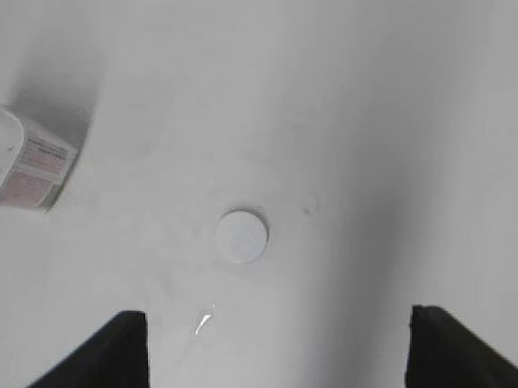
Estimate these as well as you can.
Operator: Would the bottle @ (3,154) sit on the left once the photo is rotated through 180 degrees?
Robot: no
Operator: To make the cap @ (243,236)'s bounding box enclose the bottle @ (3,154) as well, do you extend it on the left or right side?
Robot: left
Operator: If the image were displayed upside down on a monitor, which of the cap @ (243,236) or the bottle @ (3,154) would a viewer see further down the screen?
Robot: the bottle
